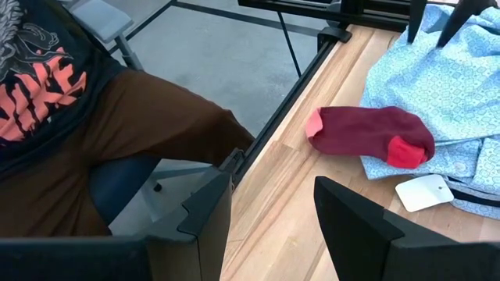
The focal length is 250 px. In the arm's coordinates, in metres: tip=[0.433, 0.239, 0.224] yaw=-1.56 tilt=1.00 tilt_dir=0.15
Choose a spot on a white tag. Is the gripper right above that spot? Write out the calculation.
White tag: at (424, 191)
Spot straight below the gripper: (303, 272)
Offset right in the image ≈ 0.151 m
Offset up in the image ≈ 0.076 m
Image right, in the arm's axes = (cos(yaw), sin(yaw)) = (cos(-1.56), sin(-1.56)) = (0.011, -1.000)
Image up, in the arm's axes = (-sin(yaw), cos(yaw)) = (1.000, 0.011)
Move = offset right × image right + offset up × image up = 0.151 × (0.011, -1.000) + 0.076 × (1.000, 0.011) = (0.078, -0.150) m
Target = tip + move = (0.433, 0.239) + (0.078, -0.150) = (0.511, 0.089) m
Length of the move = √(0.078² + (-0.150)²) = 0.169 m
Lined up (within 0.02 m)? 0.169 ≥ 0.02, so no
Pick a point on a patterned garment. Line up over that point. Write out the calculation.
Patterned garment: at (436, 82)
Spot straight below the gripper: (303, 272)
Offset right in the image ≈ 0.193 m
Offset up in the image ≈ 0.197 m
Image right, in the arm's axes = (cos(yaw), sin(yaw)) = (cos(-1.56), sin(-1.56)) = (0.011, -1.000)
Image up, in the arm's axes = (-sin(yaw), cos(yaw)) = (1.000, 0.011)
Move = offset right × image right + offset up × image up = 0.193 × (0.011, -1.000) + 0.197 × (1.000, 0.011) = (0.199, -0.191) m
Target = tip + move = (0.433, 0.239) + (0.199, -0.191) = (0.632, 0.048) m
Length of the move = √(0.199² + (-0.191)²) = 0.276 m
Lined up to begin with (within 0.02 m)? 0.276 ≥ 0.02, so no
